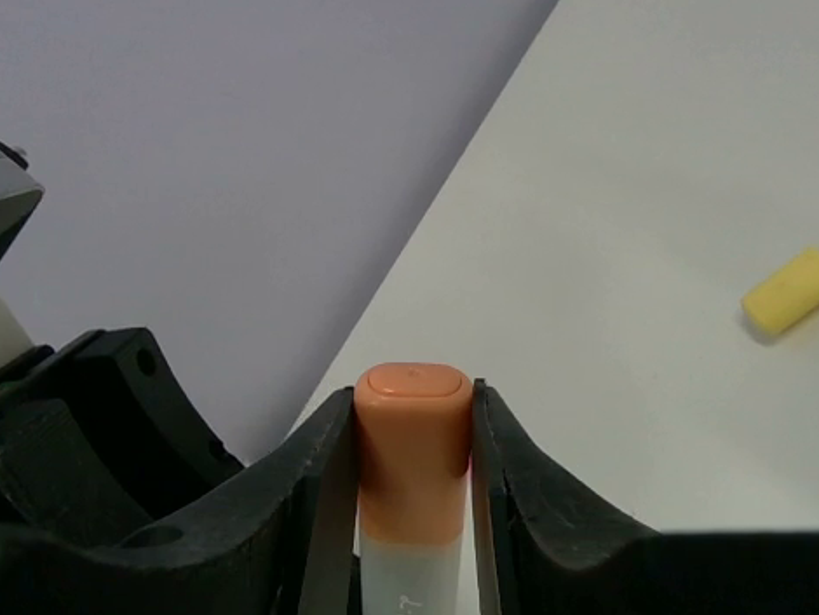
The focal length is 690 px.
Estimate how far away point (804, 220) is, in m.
0.312
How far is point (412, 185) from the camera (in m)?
0.592
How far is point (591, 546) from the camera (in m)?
0.070
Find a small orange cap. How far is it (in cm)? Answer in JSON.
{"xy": [412, 405], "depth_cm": 13.0}
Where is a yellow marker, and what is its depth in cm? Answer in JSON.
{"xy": [814, 277], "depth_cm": 28.7}
